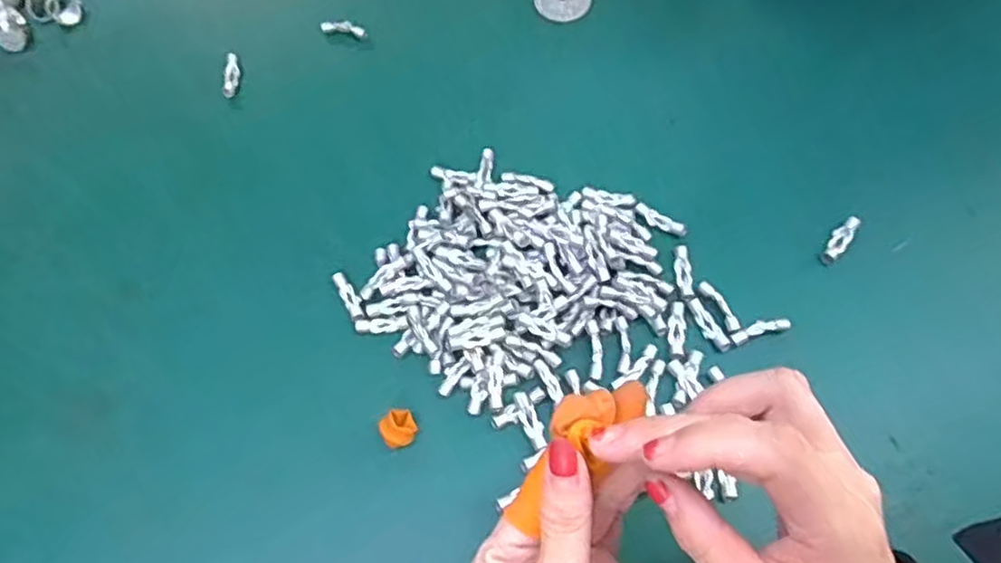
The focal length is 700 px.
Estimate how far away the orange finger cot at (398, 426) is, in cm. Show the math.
Edges: (377, 427), (418, 427)
Real size ≈ 2.4 cm
Size in the image = 418 − 377 = 41 px
Distance = focal length × real size / size in the image = 700 × 2.4 / 41 = 41.0 cm
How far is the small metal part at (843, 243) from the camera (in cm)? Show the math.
Edges: (856, 216), (823, 264)
Real size ≈ 3.7 cm
Size in the image = √((856 − 823)² + (264 − 216)²) = 58 px
Distance = focal length × real size / size in the image = 700 × 3.7 / 58 = 44.7 cm
